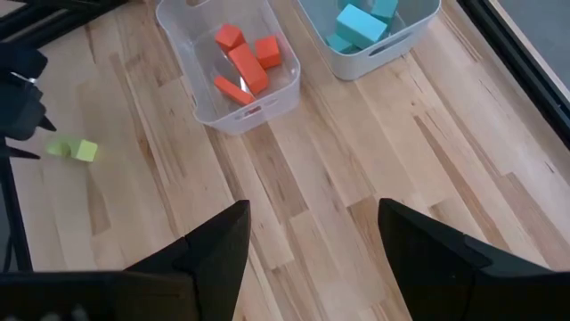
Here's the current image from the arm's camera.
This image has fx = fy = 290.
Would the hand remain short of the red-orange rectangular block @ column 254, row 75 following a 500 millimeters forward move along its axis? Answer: No
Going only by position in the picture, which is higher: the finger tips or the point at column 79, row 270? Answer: The finger tips
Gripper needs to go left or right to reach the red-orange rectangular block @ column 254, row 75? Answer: Left
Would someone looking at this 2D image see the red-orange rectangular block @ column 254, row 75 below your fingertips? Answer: No
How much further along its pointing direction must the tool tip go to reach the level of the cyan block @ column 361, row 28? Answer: 314 millimeters
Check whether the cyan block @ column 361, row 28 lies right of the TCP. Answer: Yes
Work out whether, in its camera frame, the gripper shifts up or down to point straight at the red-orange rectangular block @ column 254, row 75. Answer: Up
